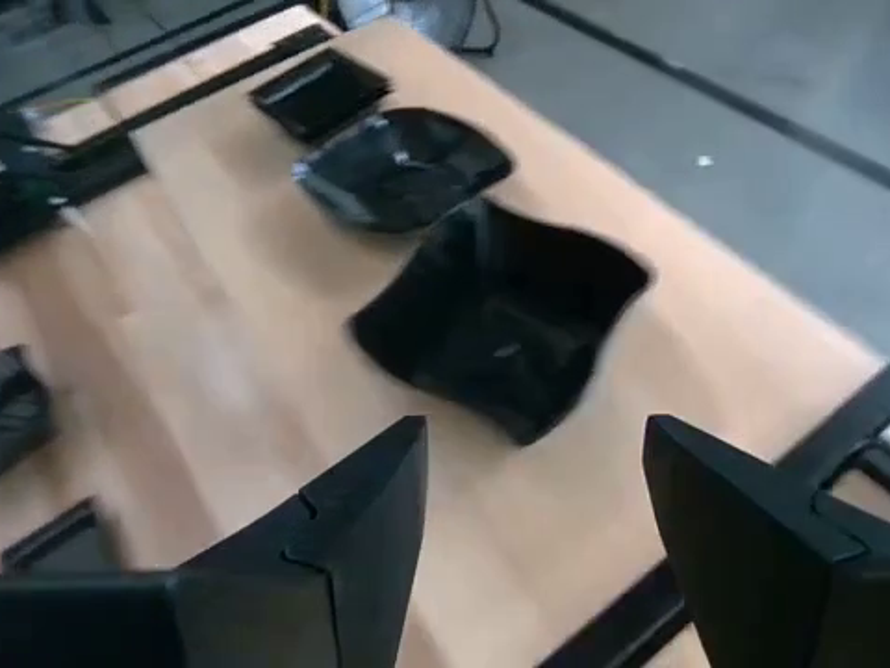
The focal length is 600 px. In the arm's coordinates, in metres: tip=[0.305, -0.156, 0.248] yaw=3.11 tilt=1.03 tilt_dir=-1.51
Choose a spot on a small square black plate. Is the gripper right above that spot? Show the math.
Small square black plate: pixel (330, 89)
Spot straight below the gripper: (570, 595)
Error right in the image ~ -0.116 m
Error up in the image ~ 0.276 m
Image right, in the arm's axes = (cos(yaw), sin(yaw)) = (cos(3.11), sin(3.11)) = (-1.000, 0.032)
Image up, in the arm's axes = (-sin(yaw), cos(yaw)) = (-0.032, -1.000)
Move = error right * image right + error up * image up = -0.116 * (-1.000, 0.032) + 0.276 * (-0.032, -1.000) = (0.107, -0.280) m
Target = tip + move = (0.305, -0.156) + (0.107, -0.280) = (0.412, -0.436) m
Length of the move = sqrt(0.107**2 + (-0.280)**2) = 0.300 m
Lined up (within 0.02 m)? 0.300 >= 0.02, so no
